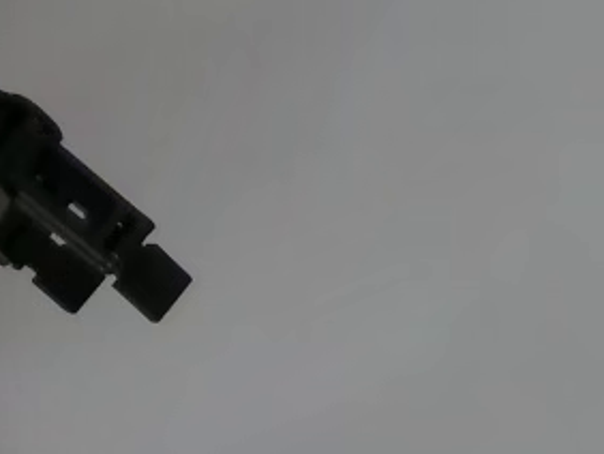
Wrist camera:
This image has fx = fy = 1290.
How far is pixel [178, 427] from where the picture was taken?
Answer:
Pixel [178, 427] sits about 0.637 m away.
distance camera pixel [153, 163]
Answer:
I'd estimate 0.755 m.
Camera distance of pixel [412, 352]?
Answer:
0.582 m from the camera.
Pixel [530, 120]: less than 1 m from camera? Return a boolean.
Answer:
True
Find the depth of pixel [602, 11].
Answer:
The depth is 0.625 m.
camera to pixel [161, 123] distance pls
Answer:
0.770 m.
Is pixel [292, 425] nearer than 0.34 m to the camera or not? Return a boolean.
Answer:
False
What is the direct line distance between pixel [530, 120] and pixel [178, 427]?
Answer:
About 0.226 m.
